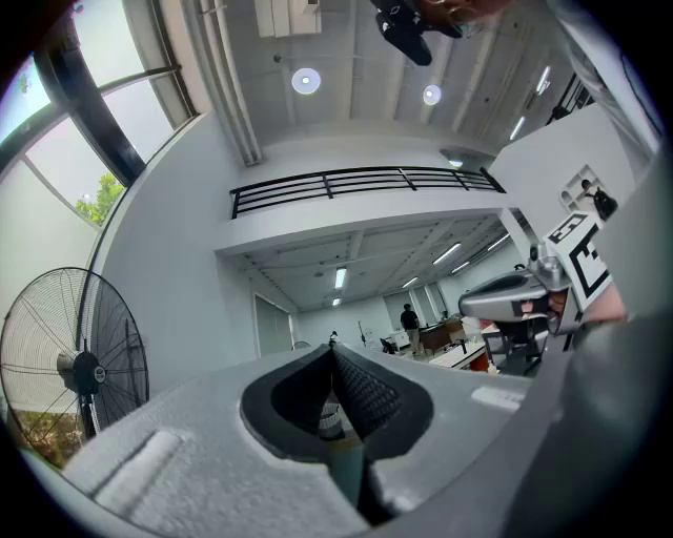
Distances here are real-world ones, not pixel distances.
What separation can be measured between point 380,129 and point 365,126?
373mm

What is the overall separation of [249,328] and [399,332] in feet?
19.19

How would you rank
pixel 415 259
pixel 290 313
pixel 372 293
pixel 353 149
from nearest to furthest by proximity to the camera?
1. pixel 353 149
2. pixel 415 259
3. pixel 290 313
4. pixel 372 293

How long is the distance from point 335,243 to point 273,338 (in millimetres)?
2846

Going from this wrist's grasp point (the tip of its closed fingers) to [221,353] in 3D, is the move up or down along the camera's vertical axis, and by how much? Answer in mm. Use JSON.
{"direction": "down", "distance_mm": 920}

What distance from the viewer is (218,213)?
1.94 metres

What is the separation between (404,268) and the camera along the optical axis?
5056 millimetres

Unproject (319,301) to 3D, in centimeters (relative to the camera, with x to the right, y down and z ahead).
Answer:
(-55.0, 129.6, 592.1)

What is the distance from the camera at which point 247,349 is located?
6.722 ft

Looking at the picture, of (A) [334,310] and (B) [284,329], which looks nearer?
(B) [284,329]

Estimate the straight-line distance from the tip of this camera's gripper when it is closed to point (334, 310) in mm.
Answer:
6064

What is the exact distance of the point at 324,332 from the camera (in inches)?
222.66

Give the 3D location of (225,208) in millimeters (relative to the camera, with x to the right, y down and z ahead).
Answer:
(-1739, -944, 2186)

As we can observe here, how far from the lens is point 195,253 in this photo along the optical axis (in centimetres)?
137.2

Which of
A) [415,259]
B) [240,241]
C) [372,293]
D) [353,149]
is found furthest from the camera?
[372,293]

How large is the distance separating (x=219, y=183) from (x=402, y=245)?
3.82m

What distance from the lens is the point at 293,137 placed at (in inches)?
114.79

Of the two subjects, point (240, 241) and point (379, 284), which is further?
point (379, 284)

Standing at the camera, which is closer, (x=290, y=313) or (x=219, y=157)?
(x=219, y=157)

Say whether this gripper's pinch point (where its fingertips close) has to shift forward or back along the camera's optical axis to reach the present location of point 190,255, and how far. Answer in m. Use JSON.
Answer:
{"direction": "forward", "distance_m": 1.192}

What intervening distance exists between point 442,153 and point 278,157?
4302mm

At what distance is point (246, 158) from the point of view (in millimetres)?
2800

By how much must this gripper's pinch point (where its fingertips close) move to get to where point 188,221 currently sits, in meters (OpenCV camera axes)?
(-1.547, -0.542, 1.196)

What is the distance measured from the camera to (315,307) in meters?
5.88

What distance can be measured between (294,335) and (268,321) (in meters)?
2.34

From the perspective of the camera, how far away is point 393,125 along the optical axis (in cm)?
324.4

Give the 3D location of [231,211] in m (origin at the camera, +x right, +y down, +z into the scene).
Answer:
(-1.767, -0.964, 2.406)
